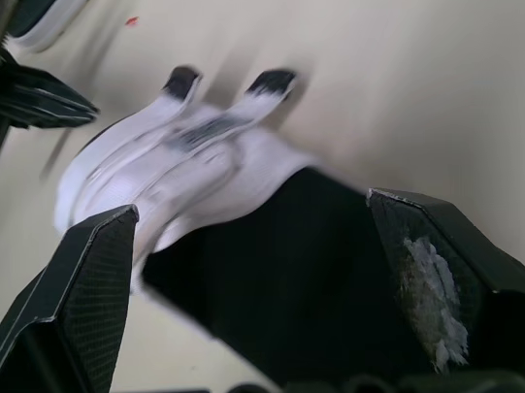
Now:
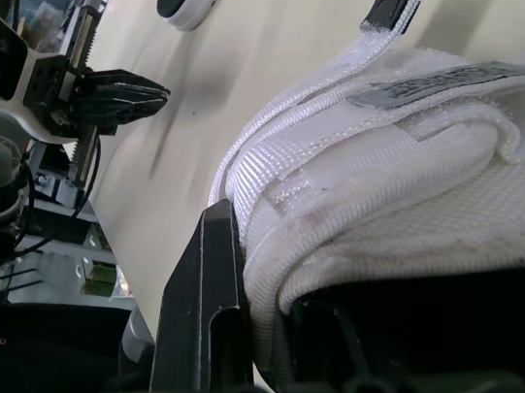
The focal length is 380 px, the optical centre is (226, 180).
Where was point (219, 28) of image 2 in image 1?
[67, 56]
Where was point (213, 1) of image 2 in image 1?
[60, 32]
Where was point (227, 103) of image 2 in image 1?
hidden
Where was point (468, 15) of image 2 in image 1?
[231, 80]
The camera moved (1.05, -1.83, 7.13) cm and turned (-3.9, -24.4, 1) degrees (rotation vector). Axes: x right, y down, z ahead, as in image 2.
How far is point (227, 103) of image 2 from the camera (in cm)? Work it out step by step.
Match in image 1: hidden, so can't triangulate
Depth ~ 24.0 cm
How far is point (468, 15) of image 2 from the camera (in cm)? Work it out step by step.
Match in image 1: (231, 80)
Lens distortion: small
With the camera's turn undone = (231, 80) rotated by (3.9, 24.4, -1) degrees = (404, 38)
Disparity in x = 404 - 468 = -64 px
Pixels from centre = 404 - 226 = 178 px
Depth = (focal length * move right - pixels from centre * move ahead) / disparity = (380 * 1.05 - 178 * 7.13) / (-64) = (399 - 1269.14) / (-64) = -870.14 / (-64) = 13.6 cm
